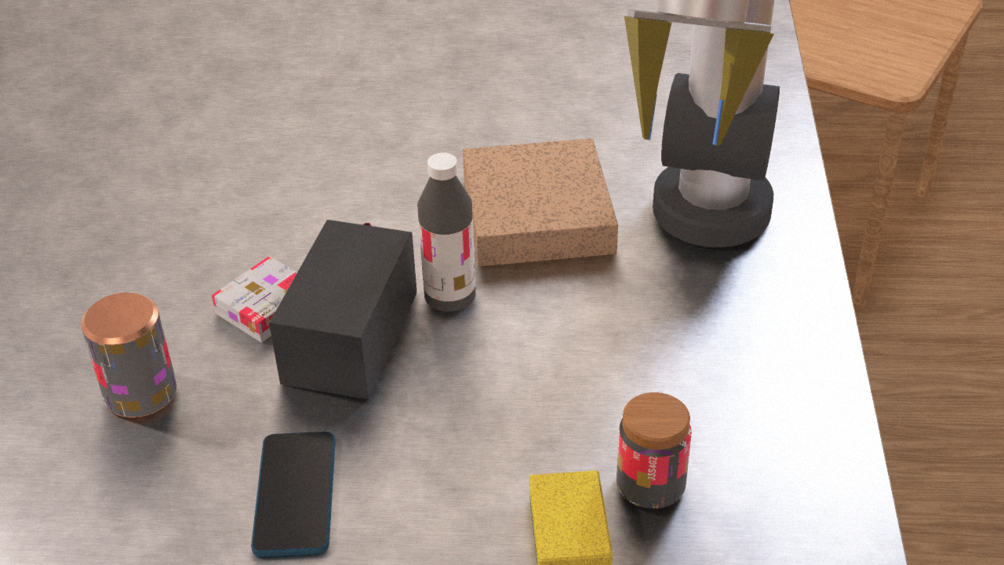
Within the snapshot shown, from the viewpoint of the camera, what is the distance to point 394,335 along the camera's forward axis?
1.42 m

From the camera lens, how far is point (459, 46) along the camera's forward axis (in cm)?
187.9

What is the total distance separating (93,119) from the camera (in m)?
1.76

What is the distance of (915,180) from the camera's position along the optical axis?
2792mm

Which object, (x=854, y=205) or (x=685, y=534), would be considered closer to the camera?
(x=685, y=534)

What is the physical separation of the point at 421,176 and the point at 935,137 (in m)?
1.39

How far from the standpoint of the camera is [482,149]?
5.304 feet

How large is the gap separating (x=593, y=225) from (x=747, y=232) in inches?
7.09

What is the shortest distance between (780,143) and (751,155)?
24.9cm

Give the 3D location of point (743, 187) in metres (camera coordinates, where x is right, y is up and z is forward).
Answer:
(0.276, 0.108, 1.529)

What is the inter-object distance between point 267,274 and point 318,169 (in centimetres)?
23.5

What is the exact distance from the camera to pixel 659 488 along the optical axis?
122.7 cm

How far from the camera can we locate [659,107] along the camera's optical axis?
175.4 cm

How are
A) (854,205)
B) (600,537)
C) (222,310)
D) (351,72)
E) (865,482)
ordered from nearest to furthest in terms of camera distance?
(600,537) → (865,482) → (222,310) → (351,72) → (854,205)

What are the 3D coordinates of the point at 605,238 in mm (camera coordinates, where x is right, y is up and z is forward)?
(117, 50, 1514)

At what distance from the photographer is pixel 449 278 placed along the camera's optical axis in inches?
56.39

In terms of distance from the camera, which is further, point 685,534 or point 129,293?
point 129,293
